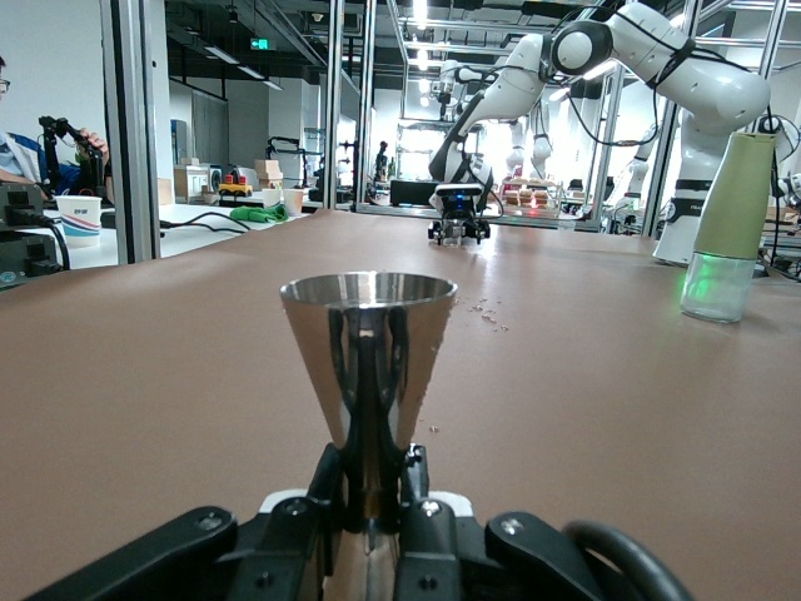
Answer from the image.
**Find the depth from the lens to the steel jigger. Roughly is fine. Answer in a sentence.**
From the viewpoint of this photo, the steel jigger is 11cm away.

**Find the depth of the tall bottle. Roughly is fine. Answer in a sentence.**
From the viewpoint of this photo, the tall bottle is 59cm away.

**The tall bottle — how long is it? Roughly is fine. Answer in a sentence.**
The longest visible dimension of the tall bottle is 23cm.

